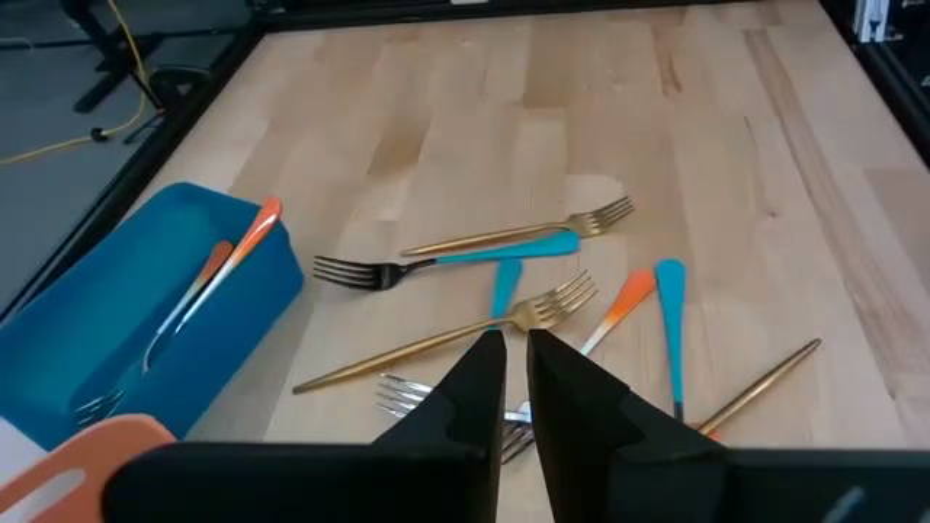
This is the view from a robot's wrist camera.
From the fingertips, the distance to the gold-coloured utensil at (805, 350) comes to 269 millimetres.
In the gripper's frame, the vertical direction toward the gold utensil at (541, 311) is down.
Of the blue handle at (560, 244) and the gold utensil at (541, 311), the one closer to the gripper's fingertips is the gold utensil.
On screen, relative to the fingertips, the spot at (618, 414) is lower.
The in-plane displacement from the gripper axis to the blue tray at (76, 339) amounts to 296 millimetres to the left and 110 millimetres down.
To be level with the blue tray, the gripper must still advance 202 millimetres.
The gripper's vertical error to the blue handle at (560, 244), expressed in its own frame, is 54 millimetres down.
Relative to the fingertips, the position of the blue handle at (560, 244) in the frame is higher.
